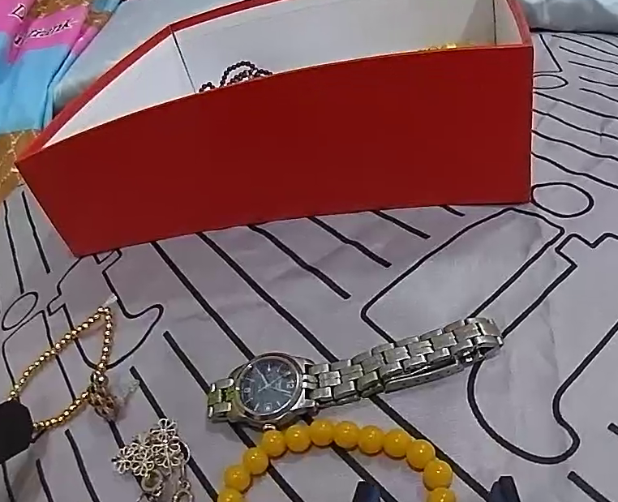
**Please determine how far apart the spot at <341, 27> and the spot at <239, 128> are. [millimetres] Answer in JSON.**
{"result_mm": 179}

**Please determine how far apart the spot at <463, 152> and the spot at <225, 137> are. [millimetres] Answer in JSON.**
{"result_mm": 87}

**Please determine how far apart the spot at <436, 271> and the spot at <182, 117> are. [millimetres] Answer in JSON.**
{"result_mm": 110}

